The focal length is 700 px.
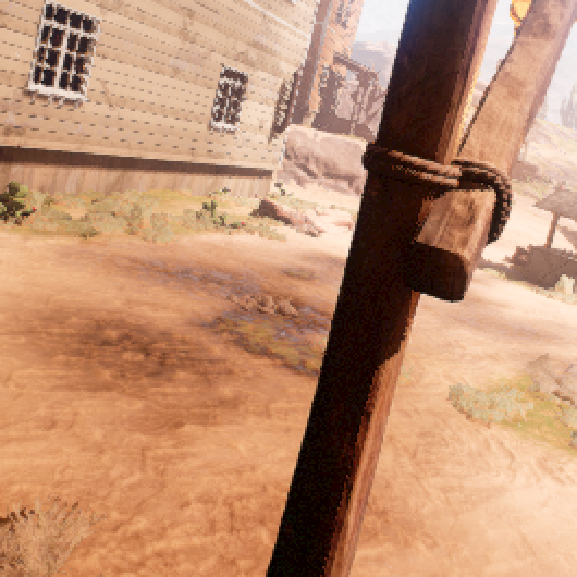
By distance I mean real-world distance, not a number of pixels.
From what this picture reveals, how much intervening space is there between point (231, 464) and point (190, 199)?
473 inches

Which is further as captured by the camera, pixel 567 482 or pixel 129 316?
pixel 129 316

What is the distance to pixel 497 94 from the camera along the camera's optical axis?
1.77 meters

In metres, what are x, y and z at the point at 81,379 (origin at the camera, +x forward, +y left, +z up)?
(5.65, 1.59, -0.67)

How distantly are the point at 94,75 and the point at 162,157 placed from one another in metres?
2.95

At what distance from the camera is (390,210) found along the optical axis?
1.53 m

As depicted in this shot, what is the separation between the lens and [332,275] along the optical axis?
11861 millimetres

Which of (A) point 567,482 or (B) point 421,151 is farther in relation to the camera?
(A) point 567,482

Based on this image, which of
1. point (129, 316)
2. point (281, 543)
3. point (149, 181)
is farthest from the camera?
point (149, 181)

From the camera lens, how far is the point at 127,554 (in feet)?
12.4

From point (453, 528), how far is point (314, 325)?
4163mm

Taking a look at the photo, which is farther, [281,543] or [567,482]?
[567,482]

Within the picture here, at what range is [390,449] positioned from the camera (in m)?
5.68

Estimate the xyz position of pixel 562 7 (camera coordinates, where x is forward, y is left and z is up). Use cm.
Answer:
(205, -87, 89)

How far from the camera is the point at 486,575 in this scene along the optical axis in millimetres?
4295

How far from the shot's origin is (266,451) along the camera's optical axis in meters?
5.18

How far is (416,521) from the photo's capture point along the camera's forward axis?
4.72 metres

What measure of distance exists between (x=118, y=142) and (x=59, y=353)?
879 cm

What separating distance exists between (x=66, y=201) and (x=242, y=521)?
9.45m

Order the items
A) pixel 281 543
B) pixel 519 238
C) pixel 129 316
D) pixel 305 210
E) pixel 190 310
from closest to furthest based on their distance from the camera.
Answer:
pixel 281 543 → pixel 129 316 → pixel 190 310 → pixel 305 210 → pixel 519 238

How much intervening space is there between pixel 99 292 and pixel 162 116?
8.07 m

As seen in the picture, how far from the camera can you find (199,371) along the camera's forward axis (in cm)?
638

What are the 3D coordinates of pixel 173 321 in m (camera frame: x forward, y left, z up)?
(7.55, 1.20, -0.29)
